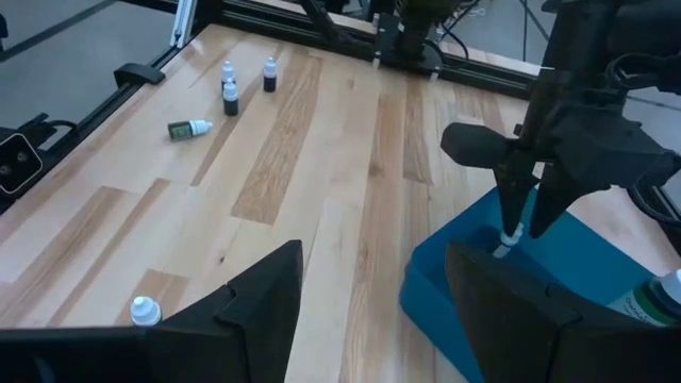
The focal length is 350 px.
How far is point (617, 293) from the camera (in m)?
0.33
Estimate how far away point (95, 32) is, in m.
2.04
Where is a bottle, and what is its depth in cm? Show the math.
Position in the image: (185, 129)
Edge pixels: (169, 132), (212, 124)
Span in the image = sqrt((212 - 169)**2 + (132 - 124)**2) = 44 px
Actual span ~ 4.9 cm
Distance = focal length * actual span / span in the image = 350 * 4.9 / 44 = 39.0 cm
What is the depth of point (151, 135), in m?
0.40
